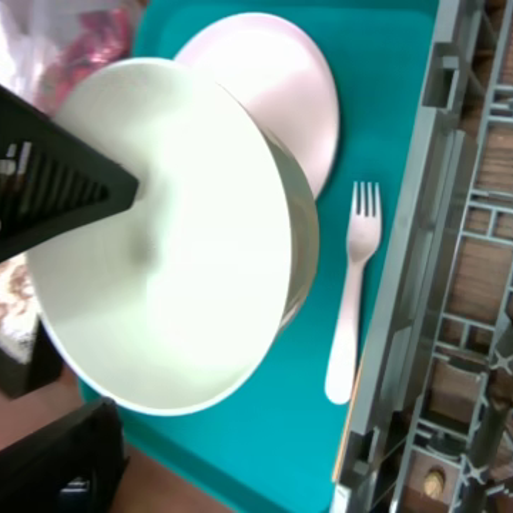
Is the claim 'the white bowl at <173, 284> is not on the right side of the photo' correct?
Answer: Yes
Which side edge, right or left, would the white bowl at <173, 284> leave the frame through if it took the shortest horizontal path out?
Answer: Left
